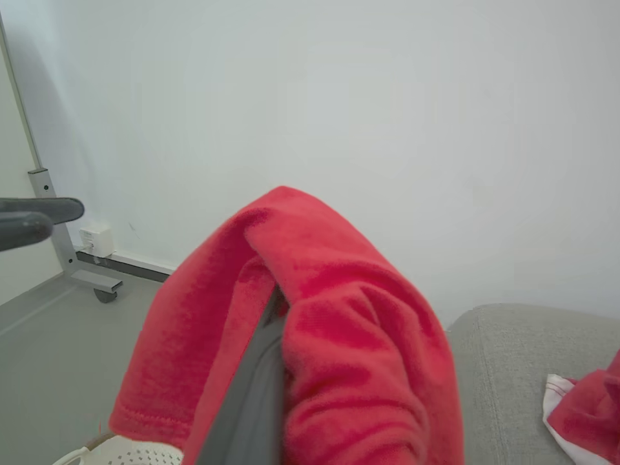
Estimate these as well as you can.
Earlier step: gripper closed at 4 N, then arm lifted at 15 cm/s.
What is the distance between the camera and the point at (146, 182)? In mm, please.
That's 848mm.
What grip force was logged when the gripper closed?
4 N
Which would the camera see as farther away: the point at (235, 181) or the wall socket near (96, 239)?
the wall socket near (96, 239)
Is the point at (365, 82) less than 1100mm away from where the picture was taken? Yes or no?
yes
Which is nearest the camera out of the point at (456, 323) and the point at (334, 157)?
The point at (456, 323) is closest.
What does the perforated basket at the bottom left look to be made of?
White plastic, by the look of it.
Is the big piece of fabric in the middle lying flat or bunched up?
It's bunched up and draped, not lying flat.
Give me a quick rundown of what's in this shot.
A red cloth is held up close to the camera in front of a plain white wall, with a grey upholstered seat and another red item with a white edge on the right, a white perforated basket at the bottom left and a wheeled stand on the left.
